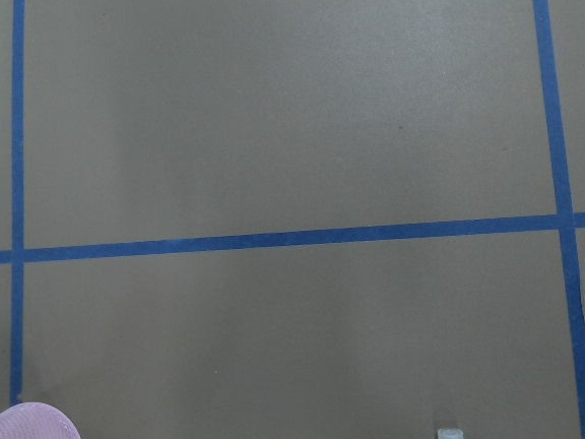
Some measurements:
| the spot at (60, 153) depth | 14.2 inches |
| the spot at (516, 275) z distance from camera | 12.3 inches |
| far object the spot at (564, 401) vs the spot at (218, 69) | the spot at (218, 69) |
| depth of the spot at (71, 159) | 14.2 inches |
| the spot at (374, 170) to the spot at (455, 126) straight line | 2.5 inches |
| the spot at (455, 126) distance to camera | 12.8 inches |
| the spot at (374, 170) z distance from camera | 13.0 inches |
